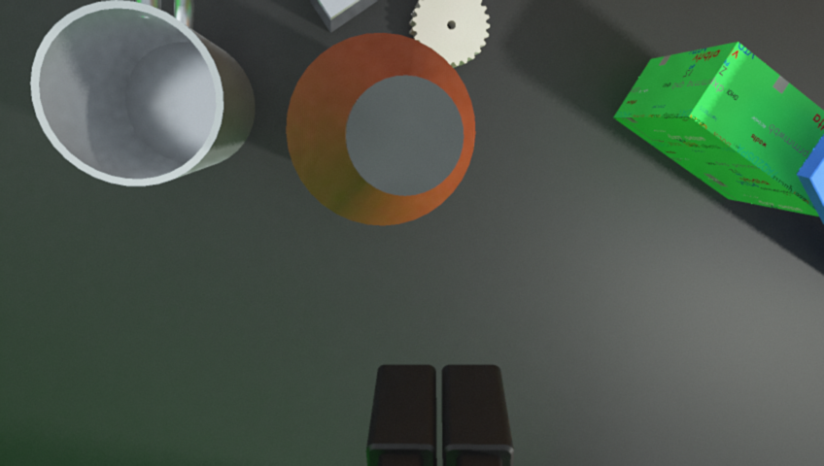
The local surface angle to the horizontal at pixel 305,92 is 63°.
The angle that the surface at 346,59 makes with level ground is 63°.
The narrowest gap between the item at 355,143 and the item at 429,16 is 2 cm.
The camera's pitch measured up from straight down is 14°.
